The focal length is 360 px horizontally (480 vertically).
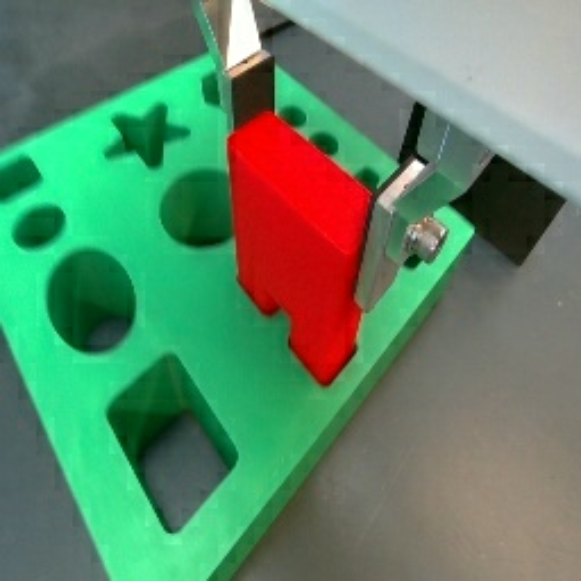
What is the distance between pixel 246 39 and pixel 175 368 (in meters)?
0.113

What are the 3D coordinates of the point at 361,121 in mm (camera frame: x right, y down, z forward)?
(78, -128, 351)

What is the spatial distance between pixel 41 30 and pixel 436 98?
360mm

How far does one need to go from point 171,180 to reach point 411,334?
0.172 meters

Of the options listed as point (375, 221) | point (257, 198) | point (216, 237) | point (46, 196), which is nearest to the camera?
point (375, 221)

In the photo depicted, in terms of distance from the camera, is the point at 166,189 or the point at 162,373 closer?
the point at 162,373

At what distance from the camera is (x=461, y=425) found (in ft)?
0.692

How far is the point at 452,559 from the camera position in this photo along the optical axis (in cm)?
17.7

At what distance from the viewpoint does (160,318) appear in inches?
6.83

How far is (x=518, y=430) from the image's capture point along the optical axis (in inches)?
8.33

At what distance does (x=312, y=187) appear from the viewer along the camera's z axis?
0.130m

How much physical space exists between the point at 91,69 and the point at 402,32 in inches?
13.57

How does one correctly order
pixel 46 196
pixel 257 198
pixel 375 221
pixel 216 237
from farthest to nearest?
pixel 216 237 → pixel 46 196 → pixel 257 198 → pixel 375 221

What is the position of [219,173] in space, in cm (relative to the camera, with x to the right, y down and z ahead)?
(-4.2, -5.8, 22.9)

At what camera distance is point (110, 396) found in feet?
0.507

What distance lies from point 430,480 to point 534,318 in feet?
0.427

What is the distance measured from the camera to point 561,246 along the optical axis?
288 mm

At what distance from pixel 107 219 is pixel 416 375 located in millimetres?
199

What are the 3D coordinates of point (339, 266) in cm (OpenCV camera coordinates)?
(1.9, -0.7, 12.1)

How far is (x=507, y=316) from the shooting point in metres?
0.251

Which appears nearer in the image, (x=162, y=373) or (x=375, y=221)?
(x=375, y=221)

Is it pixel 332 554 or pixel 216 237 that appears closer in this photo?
pixel 332 554

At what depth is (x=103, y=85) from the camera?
32.9 cm
